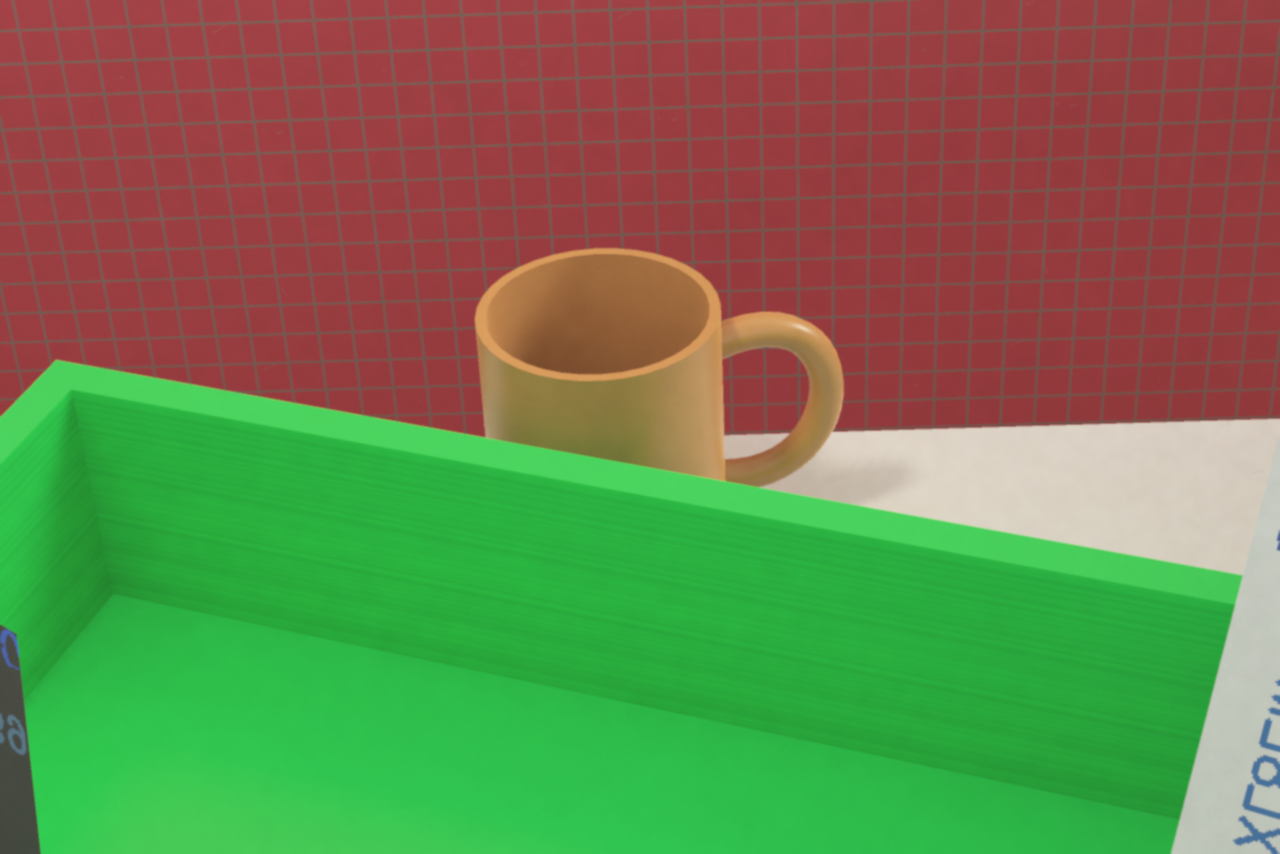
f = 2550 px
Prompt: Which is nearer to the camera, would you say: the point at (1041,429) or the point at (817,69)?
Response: the point at (1041,429)

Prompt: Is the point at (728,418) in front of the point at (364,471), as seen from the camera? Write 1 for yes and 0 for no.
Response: 0

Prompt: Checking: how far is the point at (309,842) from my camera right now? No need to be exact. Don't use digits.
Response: six hundred fifty-four millimetres

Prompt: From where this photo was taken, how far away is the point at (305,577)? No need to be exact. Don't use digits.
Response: seven hundred ten millimetres

